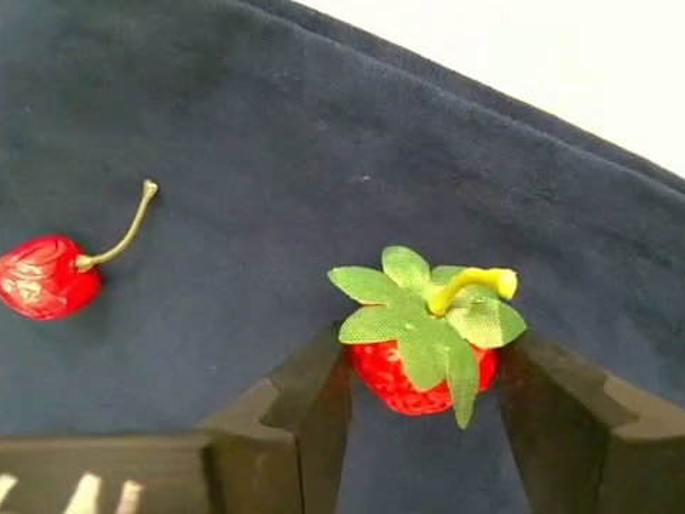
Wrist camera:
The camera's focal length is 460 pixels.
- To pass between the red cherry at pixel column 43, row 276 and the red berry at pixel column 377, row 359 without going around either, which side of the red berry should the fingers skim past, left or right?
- Left.
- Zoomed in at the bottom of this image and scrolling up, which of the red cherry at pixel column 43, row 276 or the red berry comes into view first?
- The red berry.
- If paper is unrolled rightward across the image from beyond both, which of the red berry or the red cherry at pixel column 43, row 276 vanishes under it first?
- The red cherry.
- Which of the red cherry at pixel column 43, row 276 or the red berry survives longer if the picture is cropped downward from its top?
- The red berry.
